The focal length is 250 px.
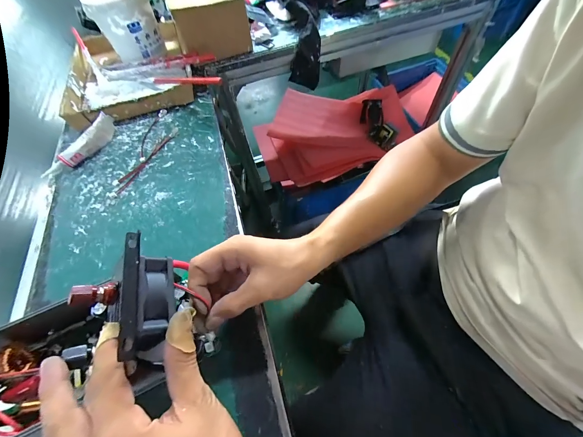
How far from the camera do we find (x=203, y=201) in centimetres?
37.0

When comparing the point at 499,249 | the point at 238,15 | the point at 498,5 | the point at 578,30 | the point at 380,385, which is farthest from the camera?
the point at 498,5

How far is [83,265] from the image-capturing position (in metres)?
0.33

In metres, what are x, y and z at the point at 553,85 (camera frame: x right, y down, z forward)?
(0.208, -0.106, 0.200)

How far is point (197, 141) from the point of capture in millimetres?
437

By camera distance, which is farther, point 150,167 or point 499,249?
point 150,167

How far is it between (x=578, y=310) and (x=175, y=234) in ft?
1.47

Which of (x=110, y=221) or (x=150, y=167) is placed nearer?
(x=110, y=221)

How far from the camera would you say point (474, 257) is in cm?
32.1

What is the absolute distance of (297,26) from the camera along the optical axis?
2.013 ft

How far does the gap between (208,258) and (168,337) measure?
7.1 cm

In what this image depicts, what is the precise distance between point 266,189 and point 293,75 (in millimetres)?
682

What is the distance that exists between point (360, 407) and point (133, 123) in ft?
2.05

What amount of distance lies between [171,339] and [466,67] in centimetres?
96.7

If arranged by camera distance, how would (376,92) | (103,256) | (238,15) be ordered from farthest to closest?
(376,92) → (238,15) → (103,256)

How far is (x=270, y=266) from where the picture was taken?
0.22m

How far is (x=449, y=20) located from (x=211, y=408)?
2.926 feet

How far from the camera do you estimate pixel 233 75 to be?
0.61 m

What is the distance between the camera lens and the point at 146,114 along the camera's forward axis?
0.49 meters

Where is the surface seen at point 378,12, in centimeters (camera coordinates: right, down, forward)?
(21.0, -49.5, 60.5)

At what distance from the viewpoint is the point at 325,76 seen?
153.2cm

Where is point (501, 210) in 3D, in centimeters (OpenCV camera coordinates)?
(24.2, -1.0, 29.1)

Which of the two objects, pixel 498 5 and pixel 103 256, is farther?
pixel 498 5
